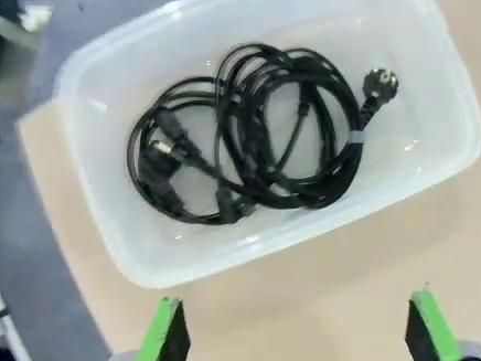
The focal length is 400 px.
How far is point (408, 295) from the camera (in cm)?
43.7
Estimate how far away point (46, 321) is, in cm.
122.8
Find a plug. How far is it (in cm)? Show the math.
Position in the image: (381, 83)
Opposite edges: (363, 84), (383, 105)
Size in pixels = sqrt((383 - 363)^2 + (105 - 84)^2) = 29 px
True size ≈ 2.8 cm
Distance from the camera = focal length * true size / size in pixels = 400 * 2.8 / 29 = 38.6 cm
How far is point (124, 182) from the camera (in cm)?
35.5
